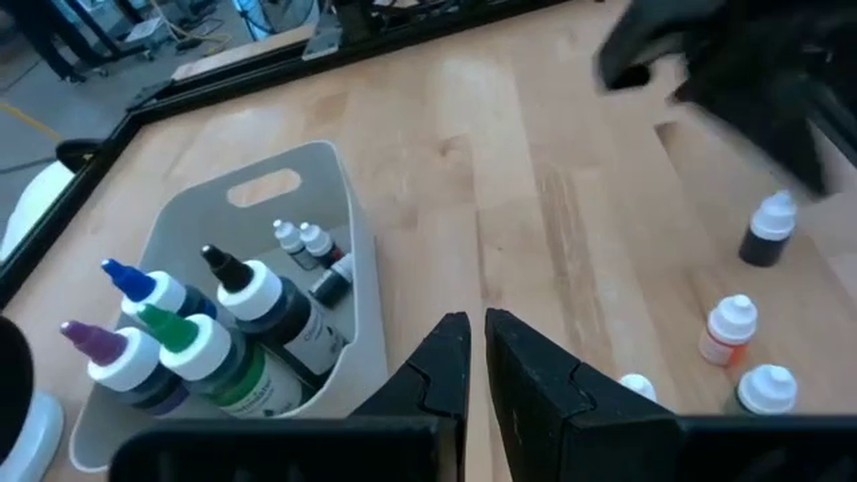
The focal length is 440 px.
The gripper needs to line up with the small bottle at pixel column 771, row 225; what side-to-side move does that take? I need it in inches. right: 6 inches
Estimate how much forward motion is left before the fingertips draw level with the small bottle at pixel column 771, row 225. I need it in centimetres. 11 centimetres
